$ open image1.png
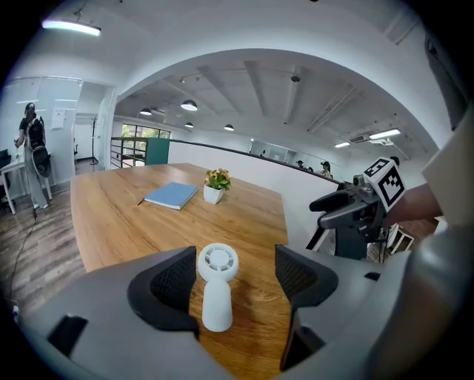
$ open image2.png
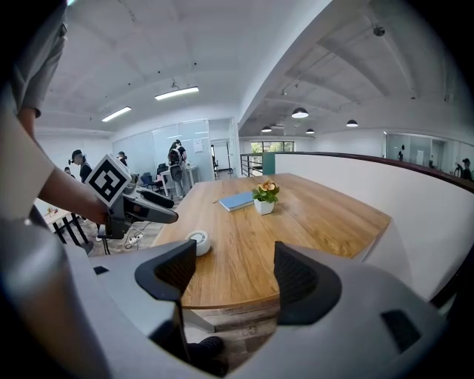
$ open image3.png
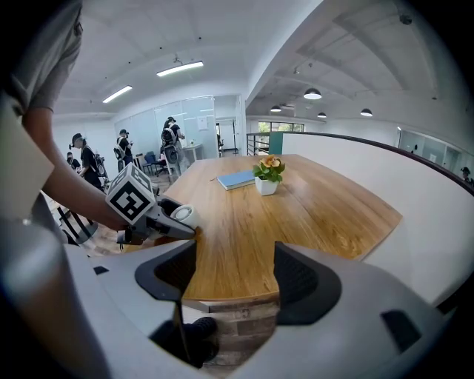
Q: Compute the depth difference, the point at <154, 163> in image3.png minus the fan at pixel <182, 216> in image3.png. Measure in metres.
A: 2.98
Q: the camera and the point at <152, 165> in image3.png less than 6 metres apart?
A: yes
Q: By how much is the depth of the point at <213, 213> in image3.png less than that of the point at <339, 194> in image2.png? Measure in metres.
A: 0.22
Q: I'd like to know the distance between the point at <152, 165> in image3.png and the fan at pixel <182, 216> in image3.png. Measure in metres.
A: 4.52
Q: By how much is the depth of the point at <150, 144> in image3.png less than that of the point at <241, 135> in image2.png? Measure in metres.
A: 1.79
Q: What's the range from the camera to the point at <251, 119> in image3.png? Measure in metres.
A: 4.96
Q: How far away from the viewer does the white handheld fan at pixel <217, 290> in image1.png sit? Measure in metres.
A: 0.13
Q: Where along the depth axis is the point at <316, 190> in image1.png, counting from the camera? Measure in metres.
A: 0.81
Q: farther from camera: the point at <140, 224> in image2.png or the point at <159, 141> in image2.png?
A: point at <159, 141> in image2.png
